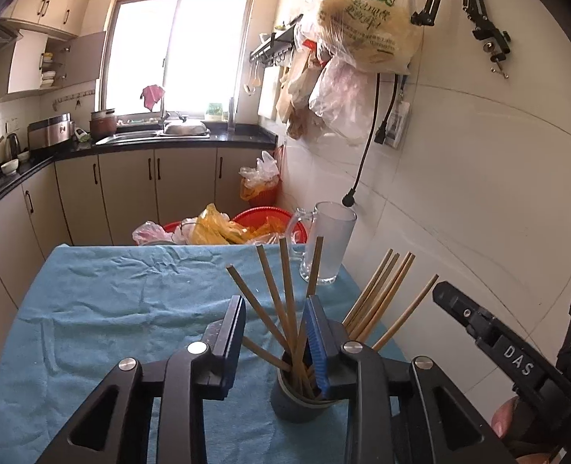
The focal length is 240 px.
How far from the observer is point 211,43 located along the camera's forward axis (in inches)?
52.91

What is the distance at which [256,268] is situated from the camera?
477 mm

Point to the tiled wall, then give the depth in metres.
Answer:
[471,215], 0.330 metres

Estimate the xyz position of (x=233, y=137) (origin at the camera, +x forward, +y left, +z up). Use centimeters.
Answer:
(135.6, 31.3, 58.5)

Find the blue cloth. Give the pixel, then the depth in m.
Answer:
[103,292], 0.324 m

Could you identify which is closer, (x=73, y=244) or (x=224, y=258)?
(x=224, y=258)

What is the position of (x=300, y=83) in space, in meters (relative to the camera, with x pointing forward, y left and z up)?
(0.757, -0.059, 0.551)

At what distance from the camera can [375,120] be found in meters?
0.537

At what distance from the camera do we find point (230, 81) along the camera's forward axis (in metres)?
1.550

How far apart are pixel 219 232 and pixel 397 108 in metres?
0.665

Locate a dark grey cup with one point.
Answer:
(297, 402)

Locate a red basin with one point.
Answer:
(266,219)

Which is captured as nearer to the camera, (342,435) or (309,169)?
(342,435)

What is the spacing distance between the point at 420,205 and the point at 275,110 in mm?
1141

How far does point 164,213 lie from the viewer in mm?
1335

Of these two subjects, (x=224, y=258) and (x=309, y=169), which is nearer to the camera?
(x=224, y=258)

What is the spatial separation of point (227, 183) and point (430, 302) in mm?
1232

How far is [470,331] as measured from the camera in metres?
0.116

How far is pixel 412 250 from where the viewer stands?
18.57 inches

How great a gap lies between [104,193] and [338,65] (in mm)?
1401

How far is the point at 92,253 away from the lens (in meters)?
0.396

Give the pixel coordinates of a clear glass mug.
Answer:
[328, 246]
